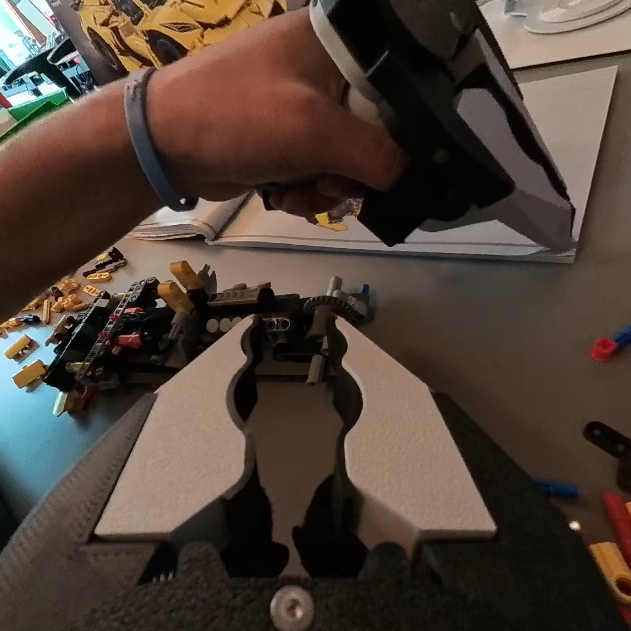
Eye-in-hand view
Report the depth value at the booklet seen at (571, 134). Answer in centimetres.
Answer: 26.2 cm
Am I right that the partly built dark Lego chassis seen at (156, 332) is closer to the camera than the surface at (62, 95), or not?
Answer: Yes
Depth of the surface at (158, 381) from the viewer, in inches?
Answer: 9.1 in
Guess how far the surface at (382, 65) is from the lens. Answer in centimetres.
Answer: 12.6 cm
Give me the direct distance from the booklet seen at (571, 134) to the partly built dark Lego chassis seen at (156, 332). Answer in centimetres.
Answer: 29.5 cm
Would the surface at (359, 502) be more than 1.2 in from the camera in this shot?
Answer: Yes
